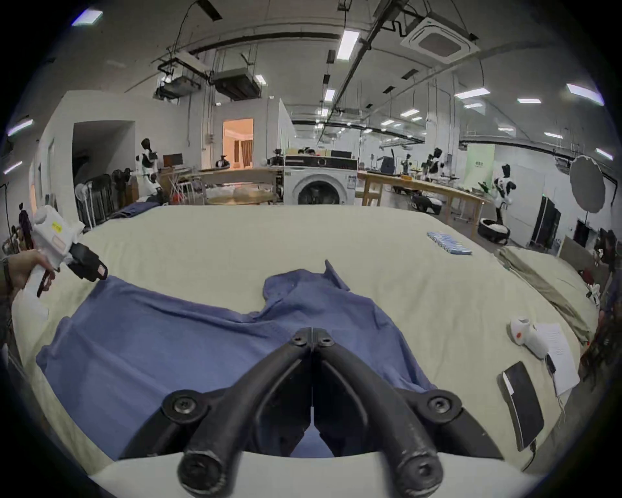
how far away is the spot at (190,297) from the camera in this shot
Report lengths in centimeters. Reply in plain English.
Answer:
Along the camera's viewing axis, the spot at (190,297) is 29.4 cm out.
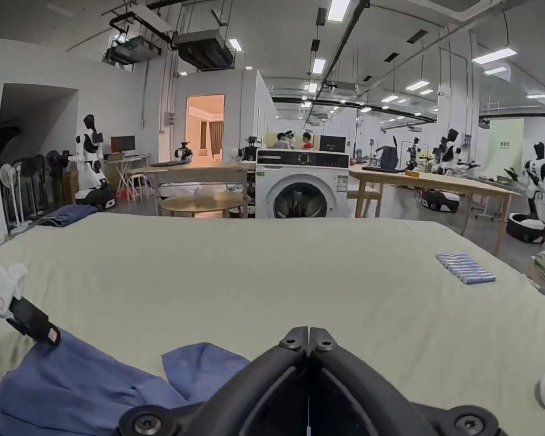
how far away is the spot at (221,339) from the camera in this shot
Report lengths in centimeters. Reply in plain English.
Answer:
Along the camera's viewing axis, the spot at (221,339) is 34.0 cm out.
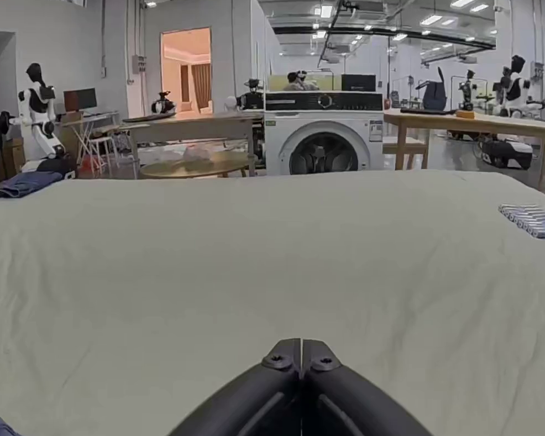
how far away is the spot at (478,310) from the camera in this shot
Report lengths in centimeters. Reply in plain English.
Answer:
Along the camera's viewing axis, the spot at (478,310) is 34.1 cm out.
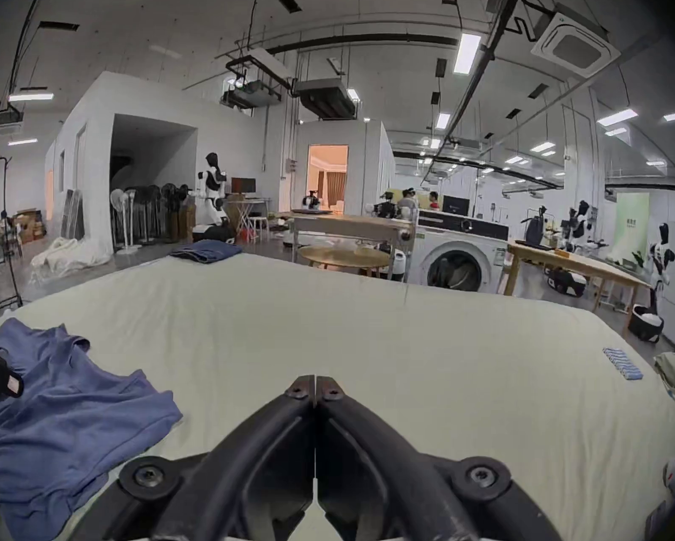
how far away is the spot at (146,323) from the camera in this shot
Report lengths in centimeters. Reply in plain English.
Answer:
Along the camera's viewing axis, the spot at (146,323) is 42.9 cm out.
